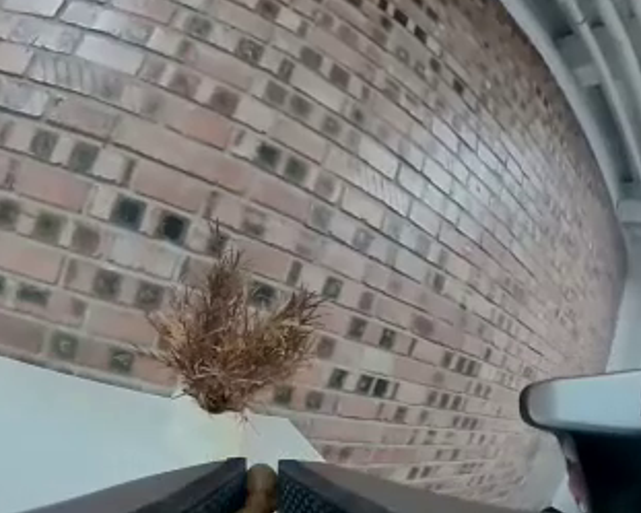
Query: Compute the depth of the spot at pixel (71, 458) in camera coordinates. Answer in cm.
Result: approximately 21.1 cm
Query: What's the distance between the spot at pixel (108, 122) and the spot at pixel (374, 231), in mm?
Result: approximately 545 mm
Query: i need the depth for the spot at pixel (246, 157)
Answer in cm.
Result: approximately 53.8 cm
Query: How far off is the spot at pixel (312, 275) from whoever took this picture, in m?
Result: approximately 0.610 m
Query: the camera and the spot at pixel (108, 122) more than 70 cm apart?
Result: no
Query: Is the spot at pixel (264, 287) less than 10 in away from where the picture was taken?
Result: no
